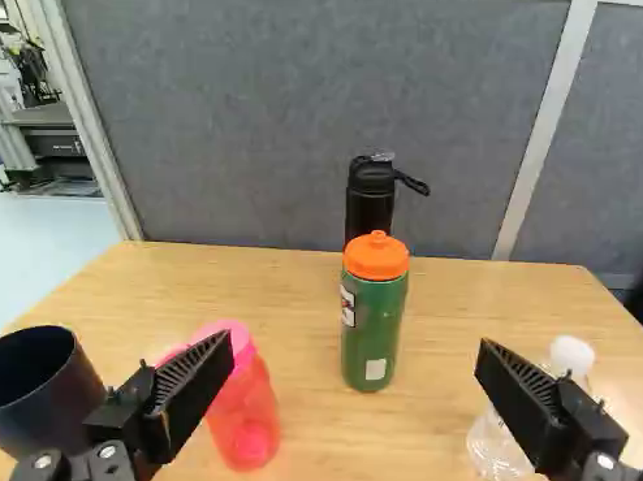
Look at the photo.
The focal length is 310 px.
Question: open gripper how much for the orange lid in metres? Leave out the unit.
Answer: 0.064

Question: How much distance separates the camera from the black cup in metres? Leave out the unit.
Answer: 0.216

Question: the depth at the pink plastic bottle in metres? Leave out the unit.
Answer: 0.282

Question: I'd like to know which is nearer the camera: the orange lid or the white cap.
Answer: white cap

